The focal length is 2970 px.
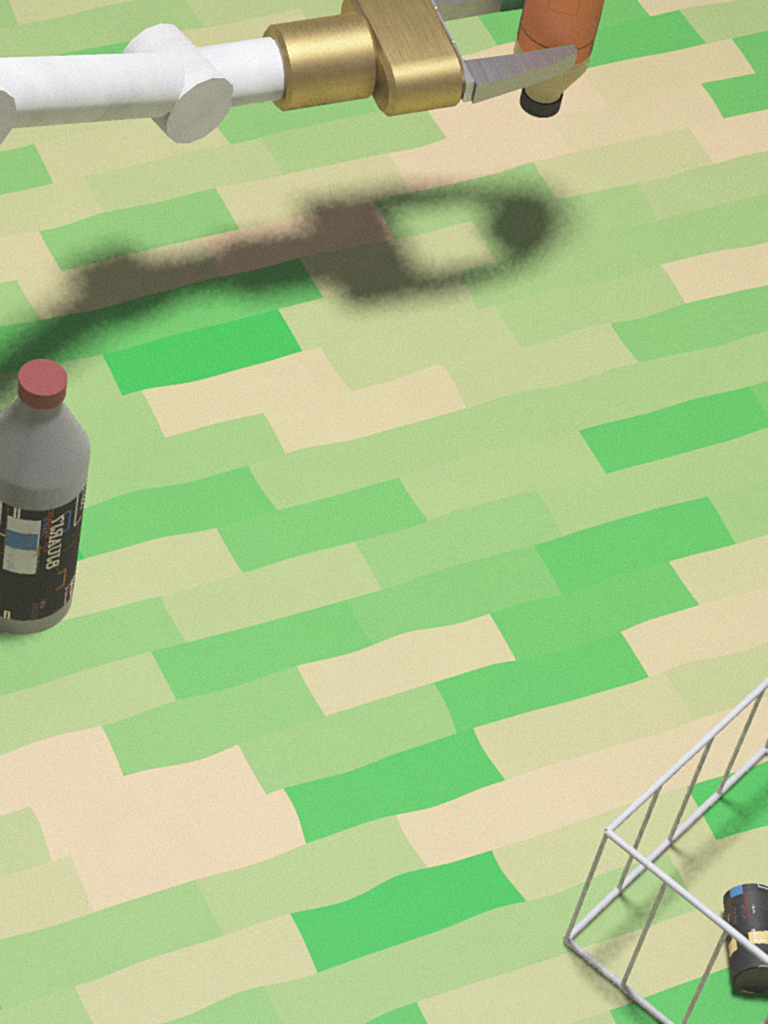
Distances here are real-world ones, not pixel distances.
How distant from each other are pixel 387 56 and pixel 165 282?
11.18 inches

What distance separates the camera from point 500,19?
2431 mm

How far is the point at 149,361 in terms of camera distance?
2.128 metres

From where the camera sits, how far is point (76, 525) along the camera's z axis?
1.898m

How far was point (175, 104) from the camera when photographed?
1945 millimetres

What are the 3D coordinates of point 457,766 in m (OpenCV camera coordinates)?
(0.048, 0.167, 1.941)

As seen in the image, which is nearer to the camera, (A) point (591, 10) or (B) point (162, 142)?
(A) point (591, 10)

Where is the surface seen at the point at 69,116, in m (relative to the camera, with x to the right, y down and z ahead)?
(-0.192, -0.242, 1.814)

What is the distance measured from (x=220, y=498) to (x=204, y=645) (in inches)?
5.08

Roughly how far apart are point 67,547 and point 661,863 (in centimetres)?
43.4

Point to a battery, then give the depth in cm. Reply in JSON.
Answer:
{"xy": [754, 926], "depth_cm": 185.8}

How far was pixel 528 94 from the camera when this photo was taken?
2.109 meters

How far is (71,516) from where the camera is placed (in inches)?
74.07

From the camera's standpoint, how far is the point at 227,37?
7.756 feet

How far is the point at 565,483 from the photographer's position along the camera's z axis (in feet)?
6.940

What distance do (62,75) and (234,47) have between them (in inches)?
8.41

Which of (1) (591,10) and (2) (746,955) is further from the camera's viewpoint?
(1) (591,10)
